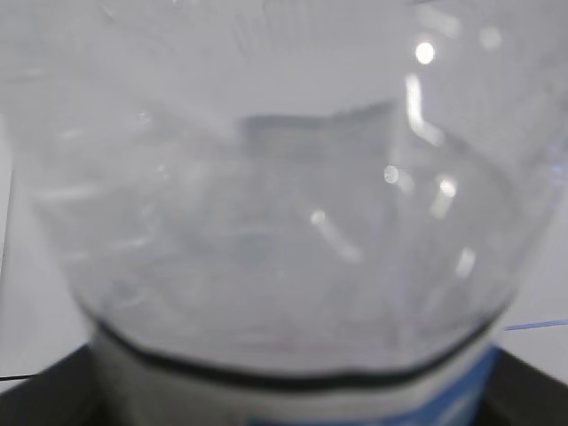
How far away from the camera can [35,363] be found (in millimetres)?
450

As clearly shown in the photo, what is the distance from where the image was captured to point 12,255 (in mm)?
488

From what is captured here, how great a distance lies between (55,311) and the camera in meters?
0.466

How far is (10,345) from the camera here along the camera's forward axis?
457 mm

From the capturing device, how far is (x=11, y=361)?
45.3 centimetres

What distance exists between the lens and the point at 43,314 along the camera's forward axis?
46.5 cm
